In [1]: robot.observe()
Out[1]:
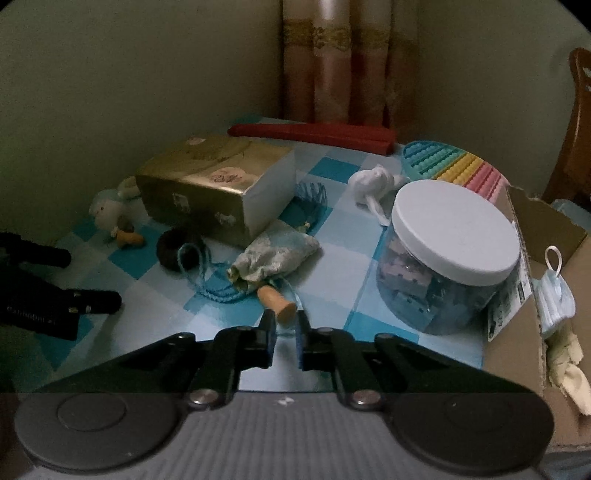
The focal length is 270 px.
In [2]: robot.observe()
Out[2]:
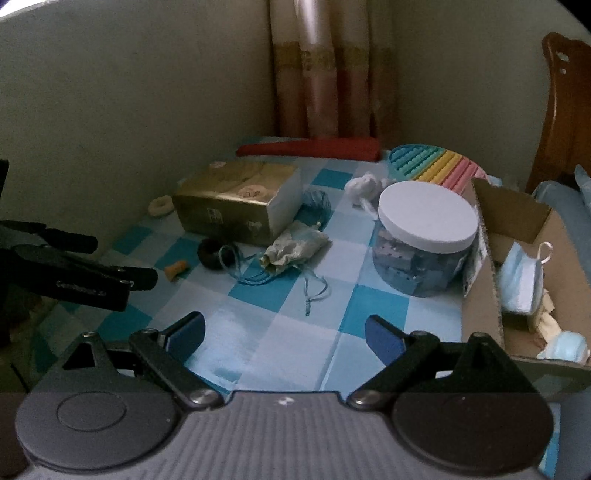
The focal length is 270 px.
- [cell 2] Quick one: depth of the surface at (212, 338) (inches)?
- Around 9.1 in.
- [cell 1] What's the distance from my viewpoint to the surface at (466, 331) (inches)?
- 6.8 in or so.
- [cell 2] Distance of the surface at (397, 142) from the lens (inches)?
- Close to 39.4 in.
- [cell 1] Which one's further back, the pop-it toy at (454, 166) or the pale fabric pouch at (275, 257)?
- Probably the pop-it toy.
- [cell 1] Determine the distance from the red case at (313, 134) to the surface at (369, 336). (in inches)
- They're about 13.4 in apart.
